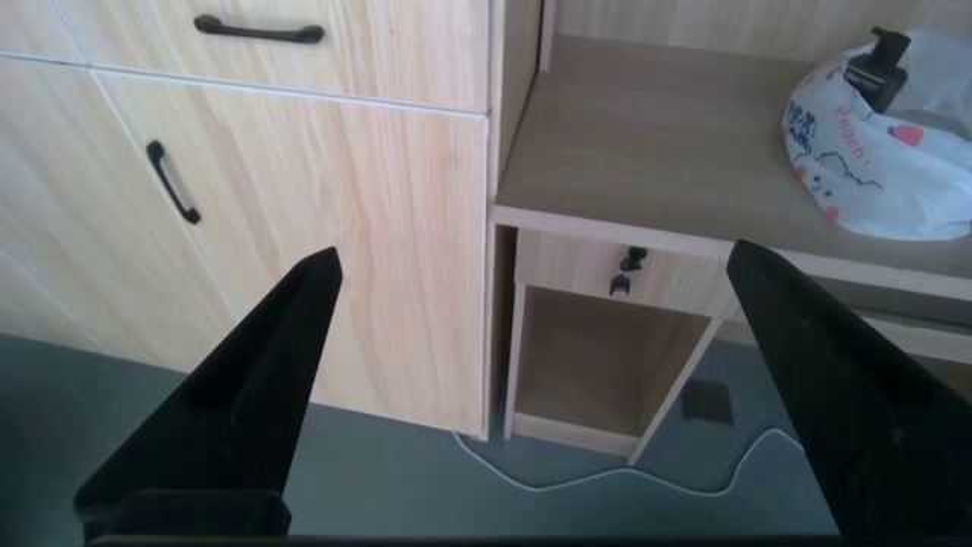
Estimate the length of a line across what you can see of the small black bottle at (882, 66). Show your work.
True span: about 5.3 cm
Endpoints: (865, 54), (904, 83)
Apparent span = sqrt((904 - 865)^2 + (83 - 54)^2) = 49 px
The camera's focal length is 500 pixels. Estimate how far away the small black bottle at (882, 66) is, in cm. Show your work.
Depth = focal length * true span / apparent span = 500 * 5.3 / 49 = 54.1 cm
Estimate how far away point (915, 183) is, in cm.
48.3
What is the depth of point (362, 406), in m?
0.983
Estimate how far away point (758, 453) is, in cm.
103.4
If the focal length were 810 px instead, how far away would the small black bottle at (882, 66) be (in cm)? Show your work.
Depth = focal length * true span / apparent span = 810 * 5.3 / 49 = 87.6 cm
